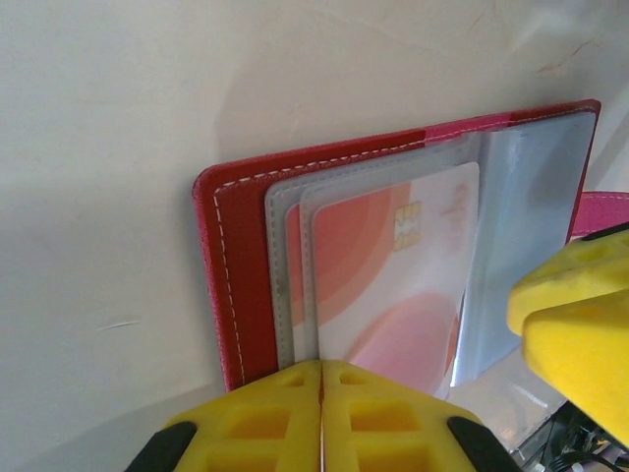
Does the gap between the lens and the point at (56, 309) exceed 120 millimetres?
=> nope
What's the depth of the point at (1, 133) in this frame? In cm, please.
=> 5.1 centimetres from the camera.
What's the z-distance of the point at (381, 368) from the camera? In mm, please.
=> Somewhere near 106 millimetres.
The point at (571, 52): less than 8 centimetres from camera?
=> nope
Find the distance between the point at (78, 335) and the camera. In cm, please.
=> Its depth is about 6.4 centimetres.
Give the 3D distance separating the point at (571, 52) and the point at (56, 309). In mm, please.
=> Looks like 166 millimetres.
